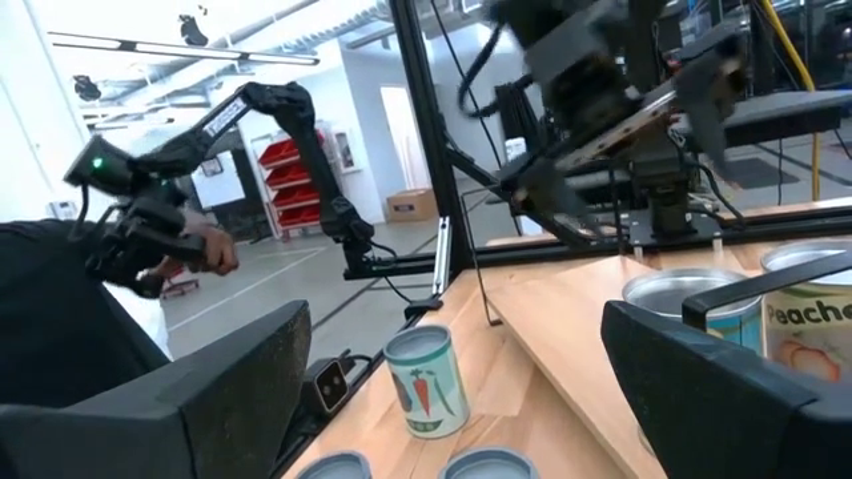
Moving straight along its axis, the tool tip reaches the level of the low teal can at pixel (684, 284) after thirteen centimetres.
